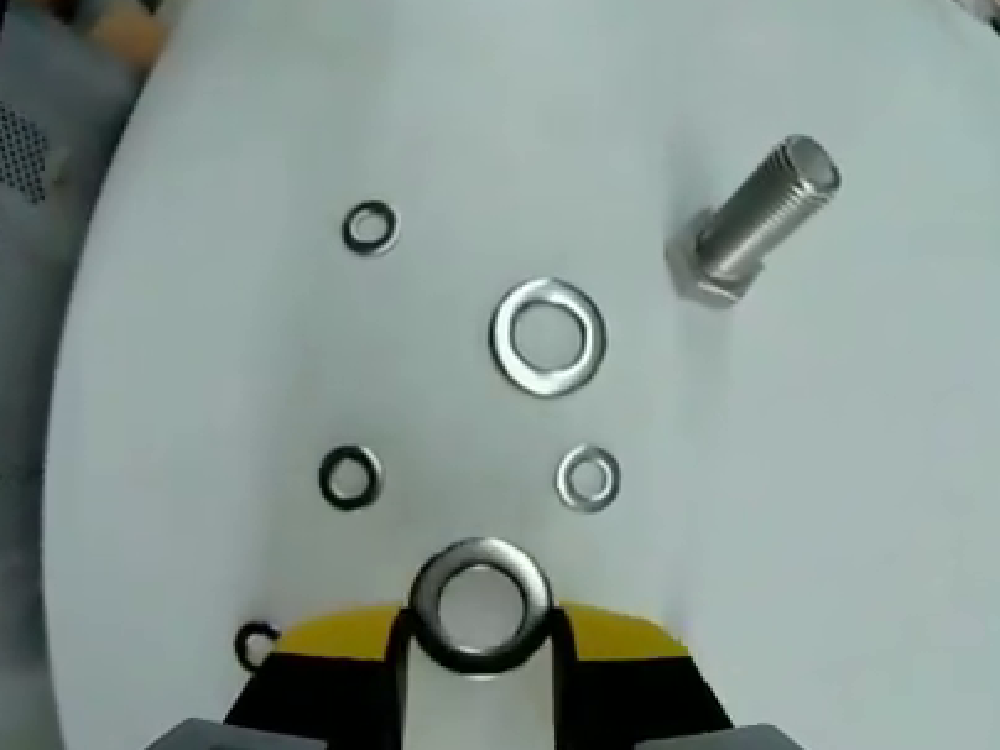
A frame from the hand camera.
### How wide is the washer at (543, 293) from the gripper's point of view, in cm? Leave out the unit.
3.6

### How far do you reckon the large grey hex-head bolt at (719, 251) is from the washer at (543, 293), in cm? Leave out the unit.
5.7

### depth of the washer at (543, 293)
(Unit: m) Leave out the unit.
0.161

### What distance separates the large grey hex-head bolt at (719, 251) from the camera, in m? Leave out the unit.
0.141

